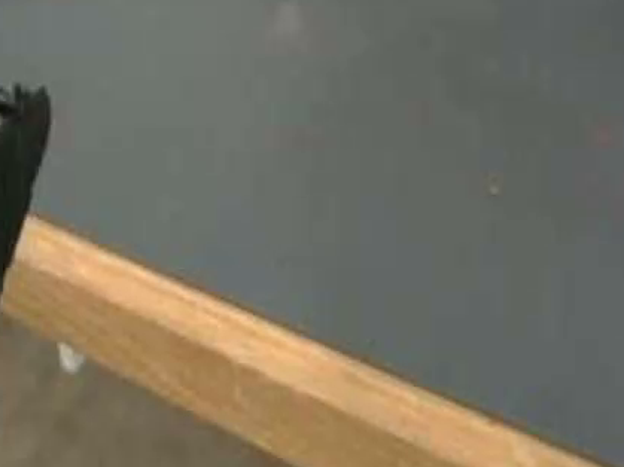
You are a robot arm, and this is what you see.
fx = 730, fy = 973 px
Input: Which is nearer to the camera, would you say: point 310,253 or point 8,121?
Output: Point 8,121.
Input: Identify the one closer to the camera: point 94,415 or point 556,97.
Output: Point 556,97.
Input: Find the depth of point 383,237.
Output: Approximately 26.3 centimeters.
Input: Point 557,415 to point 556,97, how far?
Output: Approximately 15.9 centimeters.
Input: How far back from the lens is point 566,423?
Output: Approximately 20.5 centimeters.
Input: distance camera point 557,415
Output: Approximately 20.7 centimeters.
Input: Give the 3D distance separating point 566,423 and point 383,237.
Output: Approximately 8.2 centimeters.
